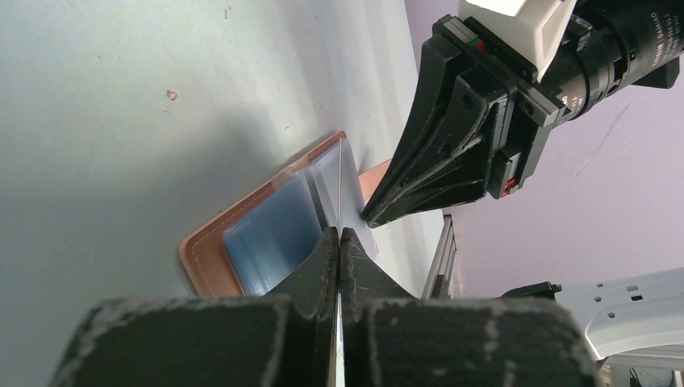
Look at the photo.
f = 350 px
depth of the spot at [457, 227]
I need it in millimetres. Roughly 713 mm.
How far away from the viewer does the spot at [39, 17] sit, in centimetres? Roughly 8.9 cm.
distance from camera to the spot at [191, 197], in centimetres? It's roughly 12.6 cm from the lens.
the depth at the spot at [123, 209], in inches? 4.0 in, roughly.
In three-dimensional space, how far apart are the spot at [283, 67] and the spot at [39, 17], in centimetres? Roughly 11.8 cm in a straight line.
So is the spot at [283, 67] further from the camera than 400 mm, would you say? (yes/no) No
